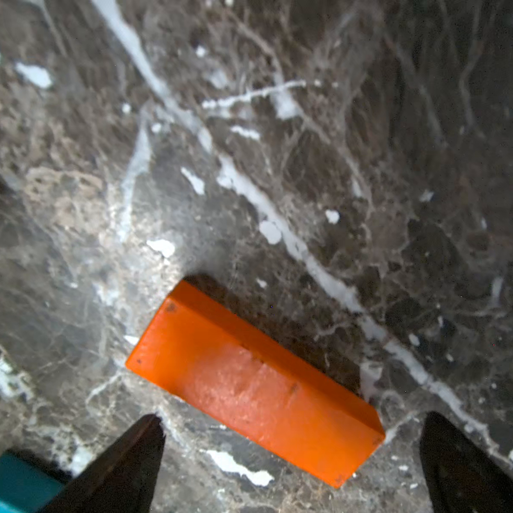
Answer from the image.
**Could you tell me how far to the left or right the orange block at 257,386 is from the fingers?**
left by 10 mm

